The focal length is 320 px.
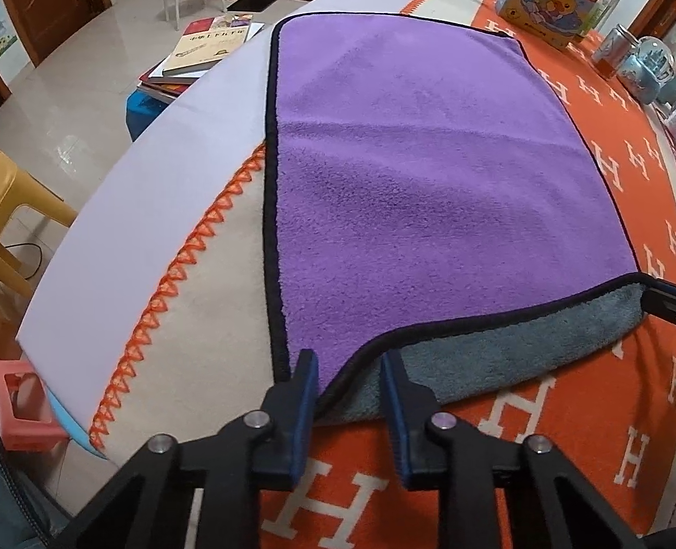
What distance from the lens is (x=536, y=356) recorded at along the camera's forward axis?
0.147 m

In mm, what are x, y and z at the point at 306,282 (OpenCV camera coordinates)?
(-15, 4, 151)

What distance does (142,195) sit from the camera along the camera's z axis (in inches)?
6.41

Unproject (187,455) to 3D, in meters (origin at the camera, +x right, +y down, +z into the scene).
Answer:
(-0.040, 0.047, 0.067)

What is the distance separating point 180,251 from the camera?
15.4 cm

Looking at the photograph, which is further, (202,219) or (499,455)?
(202,219)

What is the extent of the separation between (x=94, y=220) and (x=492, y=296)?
0.790 ft

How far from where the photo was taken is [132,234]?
15.4 cm

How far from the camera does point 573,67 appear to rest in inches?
12.06

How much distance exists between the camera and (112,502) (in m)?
0.044

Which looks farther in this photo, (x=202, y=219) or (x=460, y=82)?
(x=460, y=82)

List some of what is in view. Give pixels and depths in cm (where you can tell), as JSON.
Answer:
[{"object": "orange H-patterned tablecloth", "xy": [622, 426]}, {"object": "purple towel", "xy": [425, 176], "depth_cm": 18.0}, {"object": "grey underside", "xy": [492, 358], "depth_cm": 14.5}]

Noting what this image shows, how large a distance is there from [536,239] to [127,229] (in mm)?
250

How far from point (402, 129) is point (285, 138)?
0.249 feet

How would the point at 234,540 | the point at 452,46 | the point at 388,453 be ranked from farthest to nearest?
the point at 452,46, the point at 388,453, the point at 234,540

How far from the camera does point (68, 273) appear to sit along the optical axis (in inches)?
5.59

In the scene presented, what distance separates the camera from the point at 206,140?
18.0 cm

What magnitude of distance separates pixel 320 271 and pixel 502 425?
12.8 cm
